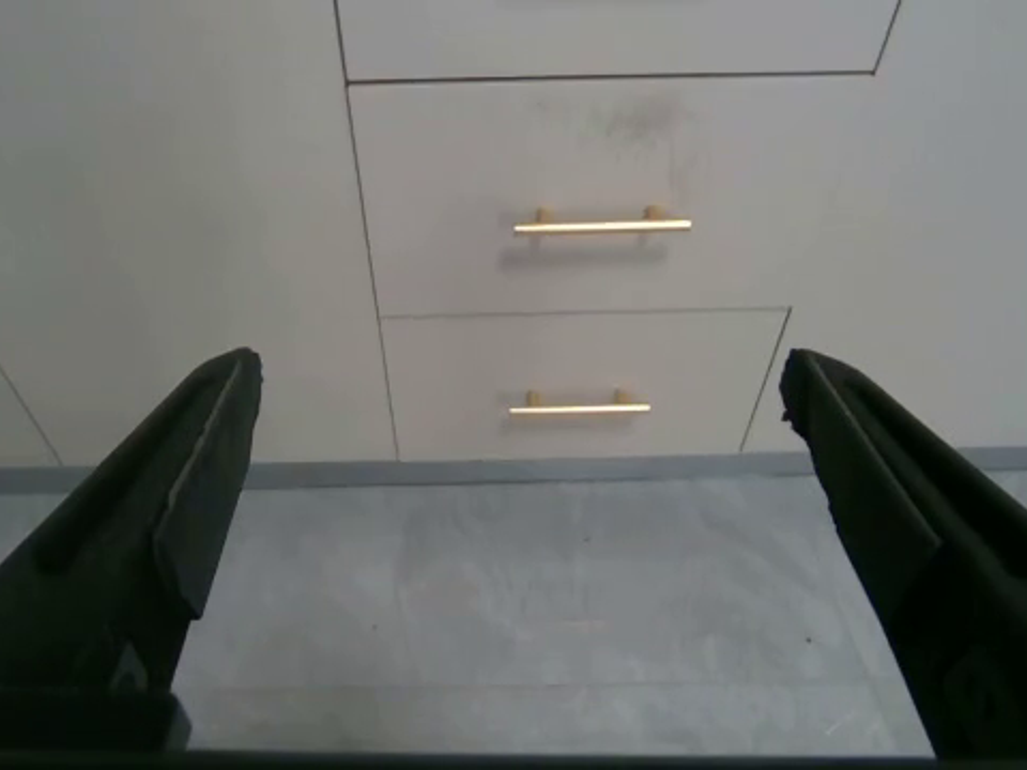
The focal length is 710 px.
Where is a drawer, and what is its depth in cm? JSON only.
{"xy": [679, 360], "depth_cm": 67.0}
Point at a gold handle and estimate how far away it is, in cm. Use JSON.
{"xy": [655, 223], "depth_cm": 54.8}
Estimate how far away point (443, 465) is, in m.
0.825
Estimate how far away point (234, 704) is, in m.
0.668
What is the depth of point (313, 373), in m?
0.669
